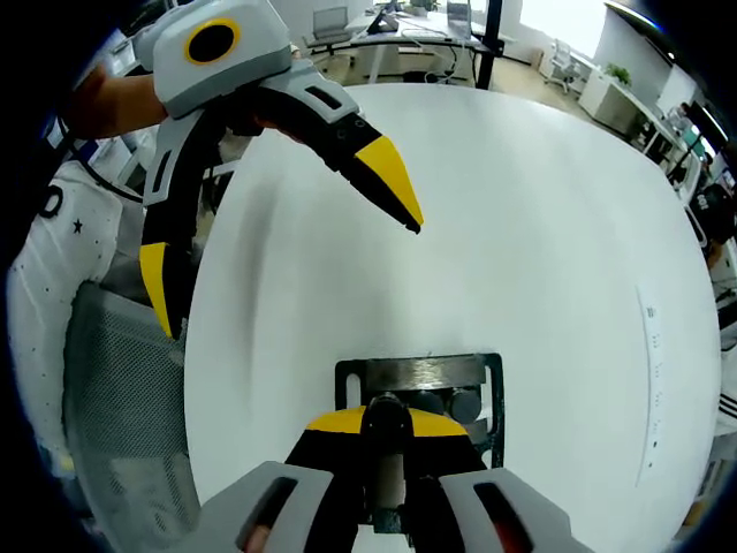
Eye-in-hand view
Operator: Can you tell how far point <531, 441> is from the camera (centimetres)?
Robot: roughly 15.7 centimetres
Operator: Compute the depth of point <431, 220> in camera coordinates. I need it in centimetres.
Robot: roughly 23.8 centimetres
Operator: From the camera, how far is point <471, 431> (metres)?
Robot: roughly 0.133 metres
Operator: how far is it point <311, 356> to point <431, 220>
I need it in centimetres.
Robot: roughly 17.4 centimetres
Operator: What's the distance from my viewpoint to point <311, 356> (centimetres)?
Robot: roughly 20.3 centimetres
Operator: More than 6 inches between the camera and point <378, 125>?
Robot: yes
